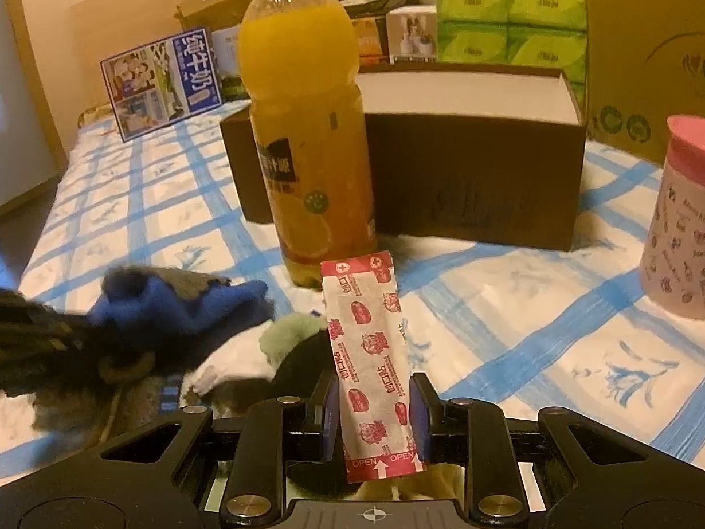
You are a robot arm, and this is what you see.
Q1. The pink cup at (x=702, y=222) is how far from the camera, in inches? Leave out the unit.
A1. 9.0

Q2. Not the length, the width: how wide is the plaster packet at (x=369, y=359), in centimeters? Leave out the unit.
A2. 2.4

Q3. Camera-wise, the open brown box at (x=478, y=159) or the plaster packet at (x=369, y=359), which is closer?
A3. plaster packet

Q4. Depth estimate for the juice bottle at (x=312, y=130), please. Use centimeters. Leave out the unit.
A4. 27.8

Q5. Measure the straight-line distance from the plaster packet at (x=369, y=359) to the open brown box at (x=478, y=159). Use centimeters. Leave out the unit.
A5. 24.0

